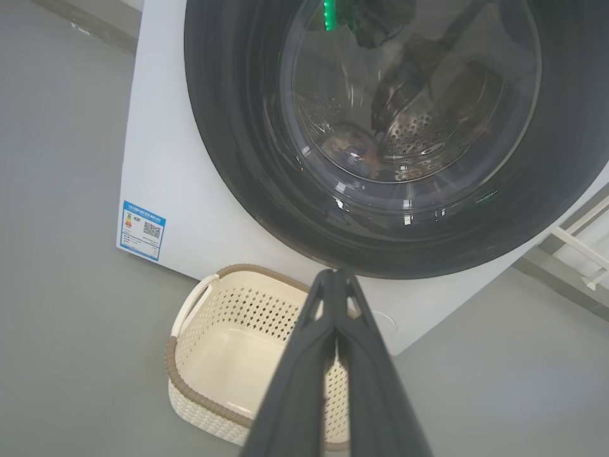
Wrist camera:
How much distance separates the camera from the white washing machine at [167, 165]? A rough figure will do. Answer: 44 cm.
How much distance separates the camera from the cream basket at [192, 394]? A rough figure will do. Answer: 34 cm.
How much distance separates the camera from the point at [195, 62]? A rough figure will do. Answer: 32 cm.
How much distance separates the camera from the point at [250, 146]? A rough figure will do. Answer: 37 cm.
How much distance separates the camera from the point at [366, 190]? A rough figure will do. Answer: 42 cm.
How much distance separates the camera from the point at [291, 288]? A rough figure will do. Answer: 51 cm.
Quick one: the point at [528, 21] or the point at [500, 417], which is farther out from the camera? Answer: The point at [500, 417].
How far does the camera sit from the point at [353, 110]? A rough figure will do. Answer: 38 cm.
